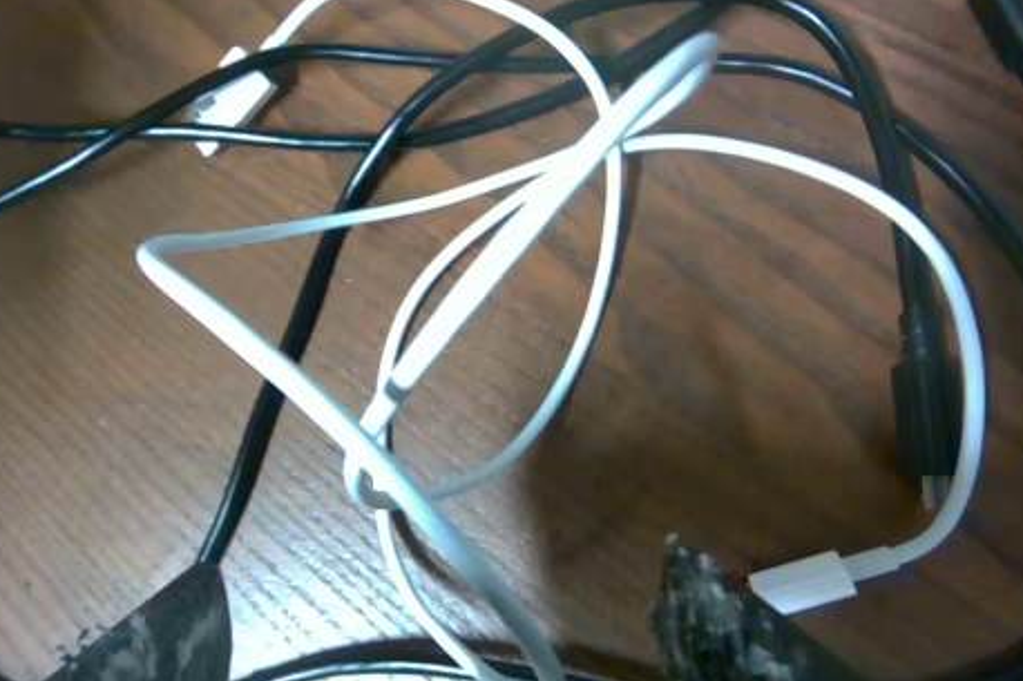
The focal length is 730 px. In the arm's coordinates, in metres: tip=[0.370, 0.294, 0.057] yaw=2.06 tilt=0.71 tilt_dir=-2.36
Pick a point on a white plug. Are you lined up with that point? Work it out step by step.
White plug: pixel (235, 101)
Going straight down, the gripper lands at: (498, 609)
Error right in the image ≈ -0.064 m
Error up in the image ≈ 0.126 m
Image right, in the arm's axes = (cos(yaw), sin(yaw)) = (cos(2.06), sin(2.06)) = (-0.470, 0.883)
Image up, in the arm's axes = (-sin(yaw), cos(yaw)) = (-0.883, -0.470)
Move = error right · image right + error up · image up = -0.064 · (-0.470, 0.883) + 0.126 · (-0.883, -0.470) = (-0.081, -0.116) m
New position = tip + move = (0.370, 0.294) + (-0.081, -0.116) = (0.289, 0.178) m
Distance to move = √((-0.081)² + (-0.116)²) = 0.141 m
Lined up (within 0.02 m)? 0.141 ≥ 0.02, so no
